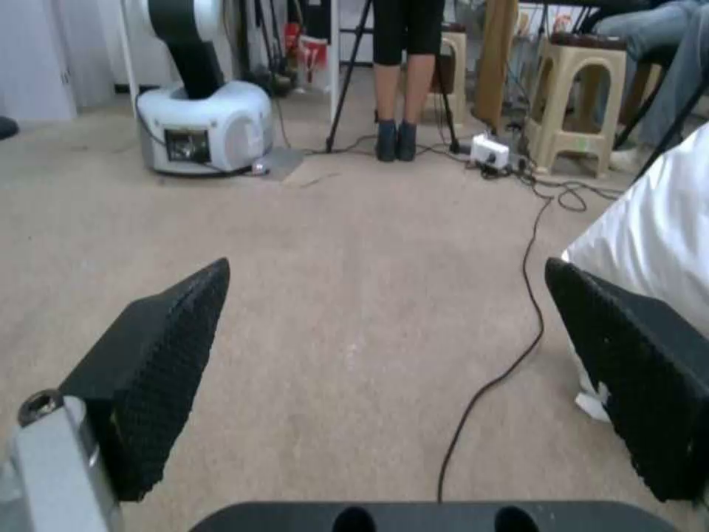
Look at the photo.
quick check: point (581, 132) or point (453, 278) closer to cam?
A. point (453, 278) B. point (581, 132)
A. point (453, 278)
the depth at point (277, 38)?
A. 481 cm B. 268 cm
B. 268 cm
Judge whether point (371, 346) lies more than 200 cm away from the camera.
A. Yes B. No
B. No
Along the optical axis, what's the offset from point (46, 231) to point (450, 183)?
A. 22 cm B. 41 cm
B. 41 cm
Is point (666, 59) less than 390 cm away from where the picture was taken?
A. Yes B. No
A. Yes
